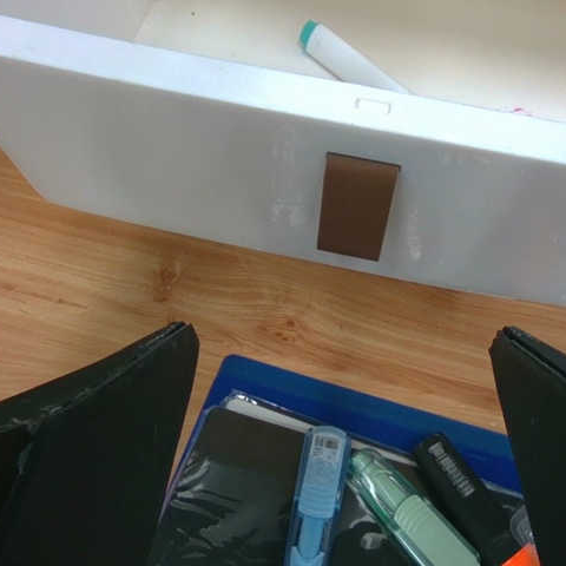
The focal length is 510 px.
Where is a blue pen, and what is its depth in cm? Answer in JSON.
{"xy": [315, 497], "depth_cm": 26.5}
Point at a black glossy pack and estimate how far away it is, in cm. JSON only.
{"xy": [241, 473], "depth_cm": 28.5}
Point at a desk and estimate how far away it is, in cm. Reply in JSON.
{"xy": [28, 271], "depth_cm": 34.4}
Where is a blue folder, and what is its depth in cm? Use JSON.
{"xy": [360, 407], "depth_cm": 31.7}
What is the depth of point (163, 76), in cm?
15.8
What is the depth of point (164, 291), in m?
0.345
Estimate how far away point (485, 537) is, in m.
0.264
